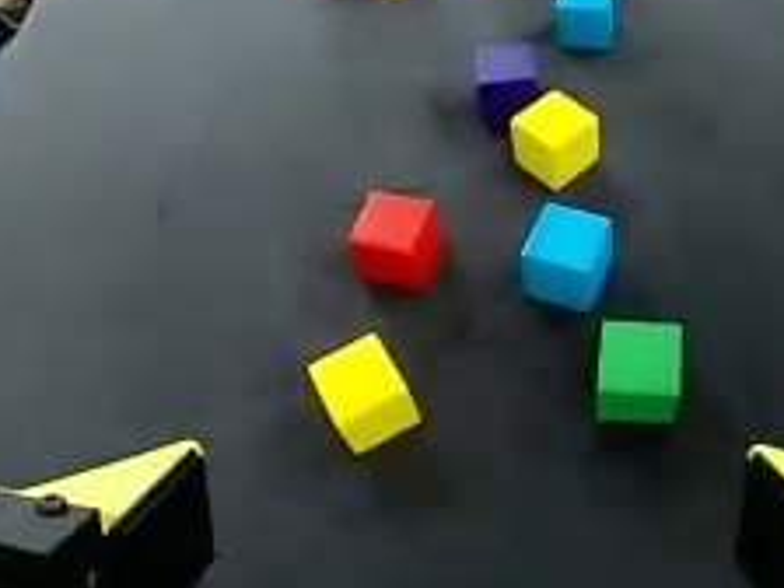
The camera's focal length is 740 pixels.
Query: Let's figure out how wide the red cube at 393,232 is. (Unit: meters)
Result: 0.040
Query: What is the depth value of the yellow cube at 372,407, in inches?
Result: 10.3
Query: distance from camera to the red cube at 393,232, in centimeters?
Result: 31.6
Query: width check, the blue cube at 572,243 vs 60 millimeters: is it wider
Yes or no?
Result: No.
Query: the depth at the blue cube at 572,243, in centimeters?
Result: 29.9
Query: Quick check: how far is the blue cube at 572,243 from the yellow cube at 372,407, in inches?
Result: 4.1
